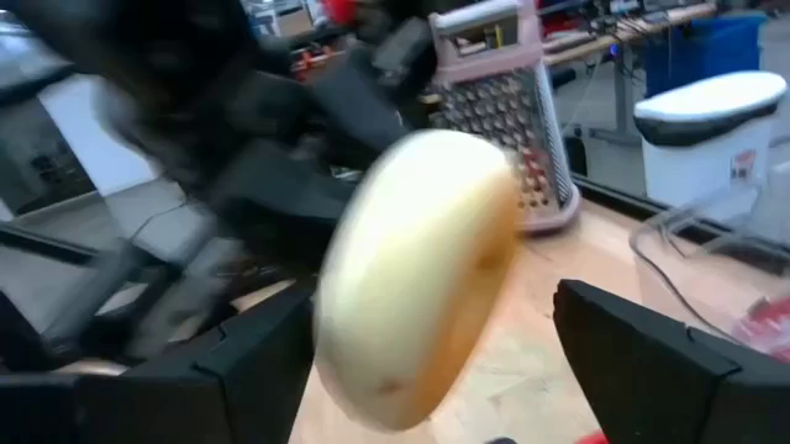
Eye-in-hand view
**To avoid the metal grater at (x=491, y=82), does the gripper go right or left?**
left

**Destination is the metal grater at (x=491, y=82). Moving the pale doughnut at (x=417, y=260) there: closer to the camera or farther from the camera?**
farther

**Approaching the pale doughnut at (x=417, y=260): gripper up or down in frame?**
up

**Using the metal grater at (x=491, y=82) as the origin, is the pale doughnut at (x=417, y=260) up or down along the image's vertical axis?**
down

